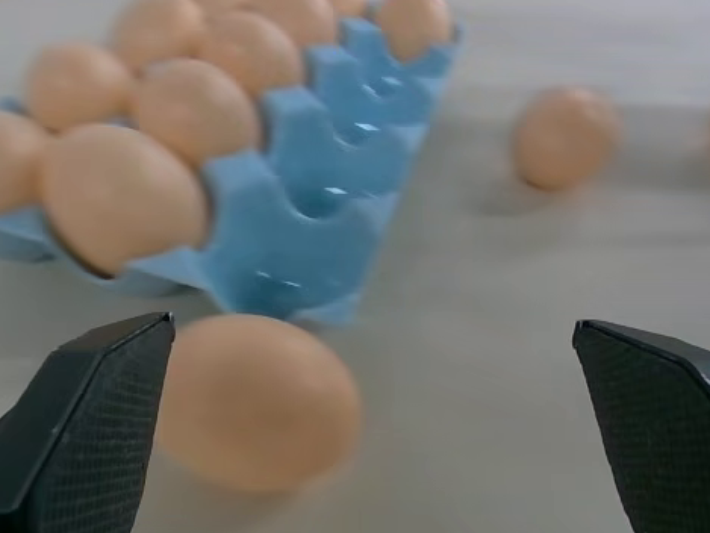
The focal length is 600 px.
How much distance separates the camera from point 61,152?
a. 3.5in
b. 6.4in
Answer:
b.
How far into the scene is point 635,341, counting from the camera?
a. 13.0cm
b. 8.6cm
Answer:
b.
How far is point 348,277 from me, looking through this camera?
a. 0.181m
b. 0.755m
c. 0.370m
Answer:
a.
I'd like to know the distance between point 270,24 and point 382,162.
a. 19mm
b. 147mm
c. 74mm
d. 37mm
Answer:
c.
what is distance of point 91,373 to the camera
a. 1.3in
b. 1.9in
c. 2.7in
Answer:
c.
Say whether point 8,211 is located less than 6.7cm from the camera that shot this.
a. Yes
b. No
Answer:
b.
